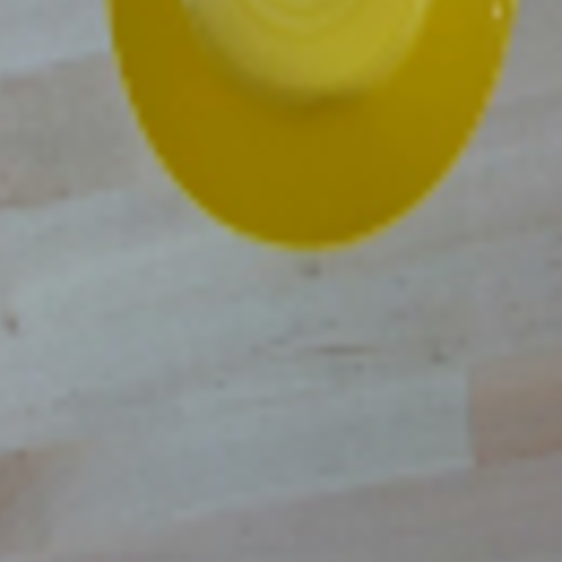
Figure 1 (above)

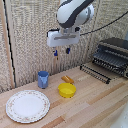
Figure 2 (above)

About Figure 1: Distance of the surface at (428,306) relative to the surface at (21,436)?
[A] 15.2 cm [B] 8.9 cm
[A]
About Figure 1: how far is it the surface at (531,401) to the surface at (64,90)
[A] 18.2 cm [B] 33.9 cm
[A]
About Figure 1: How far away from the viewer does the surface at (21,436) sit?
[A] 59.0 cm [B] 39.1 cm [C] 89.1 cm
[B]
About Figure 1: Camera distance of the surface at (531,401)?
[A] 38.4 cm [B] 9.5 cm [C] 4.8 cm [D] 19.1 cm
[A]
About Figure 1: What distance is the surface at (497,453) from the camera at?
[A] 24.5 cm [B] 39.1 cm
[B]
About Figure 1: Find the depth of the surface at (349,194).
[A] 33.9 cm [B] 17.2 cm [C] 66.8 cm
[A]
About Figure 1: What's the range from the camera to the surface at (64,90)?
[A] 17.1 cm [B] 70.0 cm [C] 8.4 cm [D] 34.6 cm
[D]
